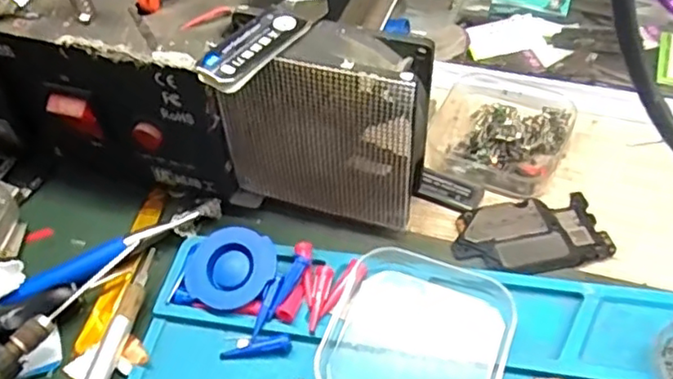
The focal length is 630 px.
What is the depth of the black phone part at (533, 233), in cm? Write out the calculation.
Edges: (452, 255), (604, 231)
Physical span ~ 6.7 cm
Apparent span = sqrt((604 - 452)**2 + (255 - 231)**2) = 154 px
Depth = focal length * physical span / apparent span = 630 * 6.7 / 154 = 27.4 cm
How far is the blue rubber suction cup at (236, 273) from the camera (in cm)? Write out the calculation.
Edges: (184, 269), (276, 269)
Physical span ~ 3.8 cm
Apparent span = 276 - 184 = 92 px
Depth = focal length * physical span / apparent span = 630 * 3.8 / 92 = 26.0 cm
